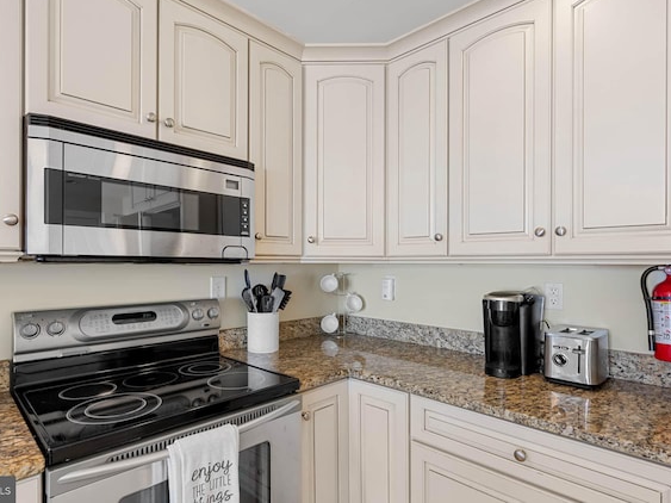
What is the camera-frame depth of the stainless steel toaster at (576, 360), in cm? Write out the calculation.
Edge pixels: (543, 355), (609, 355)
Real size across the line of sight ≈ 22.9 cm
Size in pixels = 609 − 543 = 66 px
Focal length ≈ 420 px
Depth = focal length × real size / size in pixels = 420 × 22.9 / 66 = 145.7 cm
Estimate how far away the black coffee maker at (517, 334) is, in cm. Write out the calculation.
Edge pixels: (512, 290), (512, 378)
Real size across the line of sight ≈ 32.9 cm
Size in pixels = 378 − 290 = 88 px
Depth = focal length × real size / size in pixels = 420 × 32.9 / 88 = 157.0 cm
